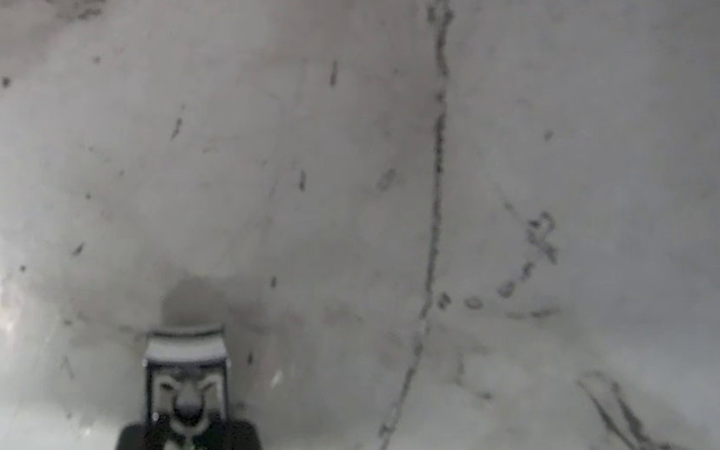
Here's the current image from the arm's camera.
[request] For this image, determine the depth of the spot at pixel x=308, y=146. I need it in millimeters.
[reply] 90 millimeters
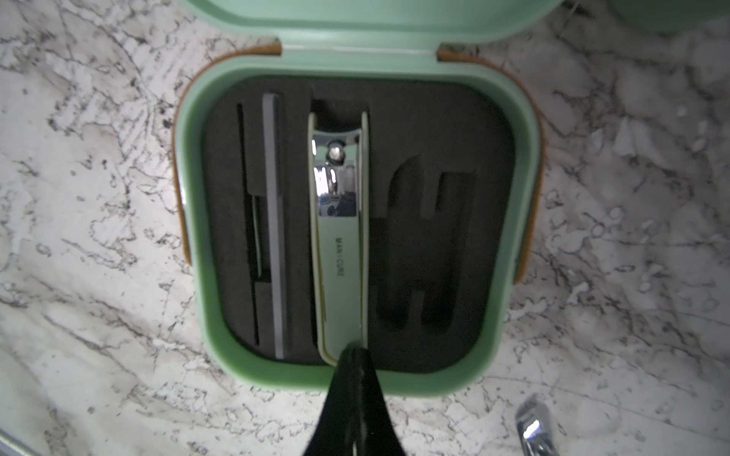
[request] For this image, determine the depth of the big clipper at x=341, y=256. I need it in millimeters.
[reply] 87 millimeters
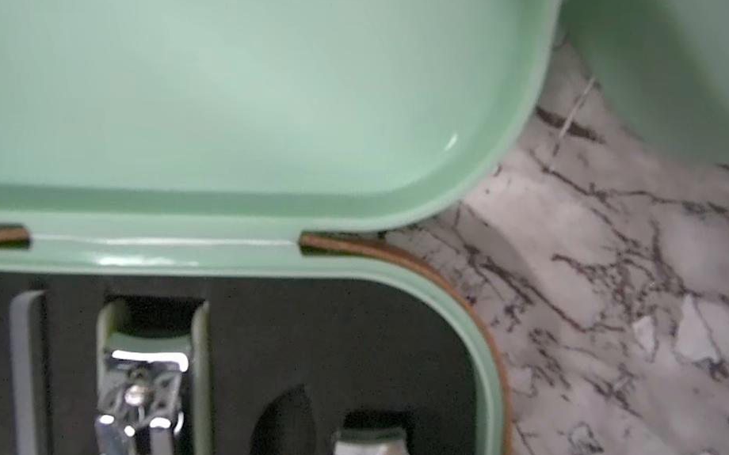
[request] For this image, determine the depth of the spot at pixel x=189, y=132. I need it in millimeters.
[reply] 72 millimeters
